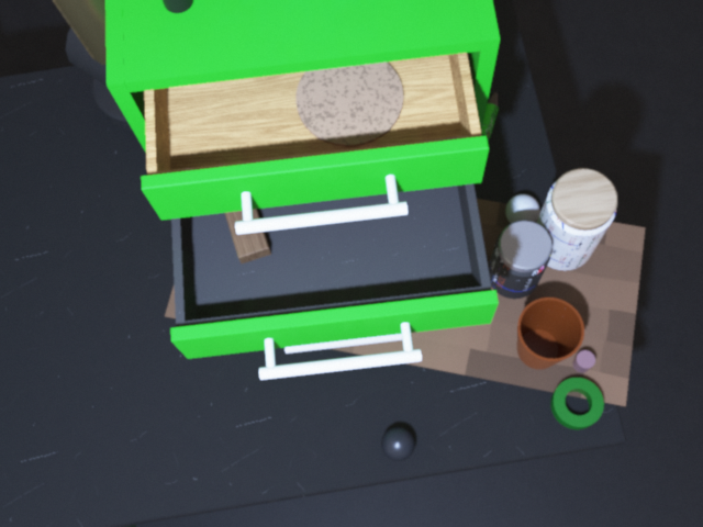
Work out how far the jar seen at (577, 216) is from the camera's viewpoint. Report lengths in centimetres. 98.2 cm
I need to know which of the coaster seen at (349, 103) and the cup seen at (548, 333) is farther from the camera. the cup
The ball seen at (522, 209): more than 200 cm from the lens or not? no
Quick one: depth of the surface at (623, 198)? Report lengths in centimetres. 215.7 cm
The surface at (573, 228) is how far from the camera? Report lengths in centimetres. 99.1 cm
Estimate depth: the surface at (204, 187). Report lengths in centimetres. 72.3 cm
What is the distance between the camera and the surface at (667, 272)? Report lengths in centimetres. 208.8 cm
